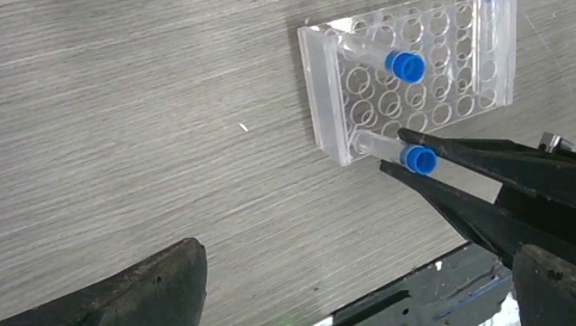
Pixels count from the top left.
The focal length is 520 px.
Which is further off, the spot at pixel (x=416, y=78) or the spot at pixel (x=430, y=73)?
The spot at pixel (x=430, y=73).
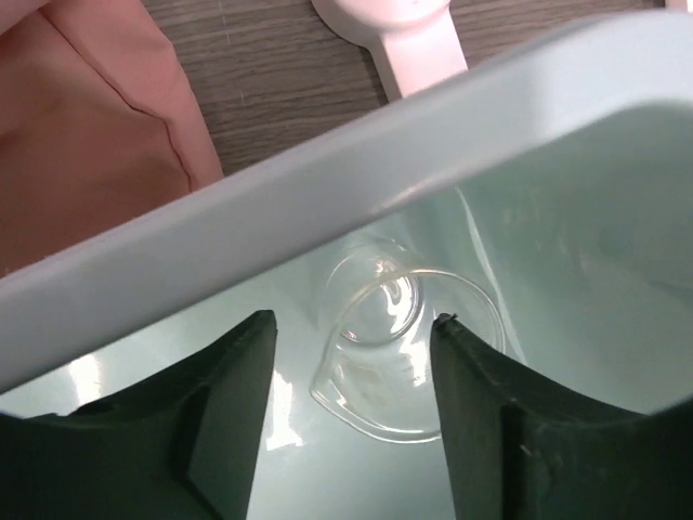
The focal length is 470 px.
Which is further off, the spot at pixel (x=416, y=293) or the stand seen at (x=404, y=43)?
The spot at pixel (x=416, y=293).
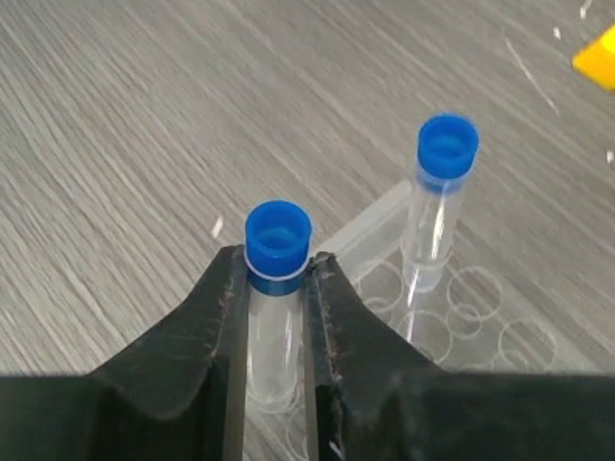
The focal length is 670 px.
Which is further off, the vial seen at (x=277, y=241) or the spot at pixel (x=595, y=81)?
The spot at pixel (x=595, y=81).
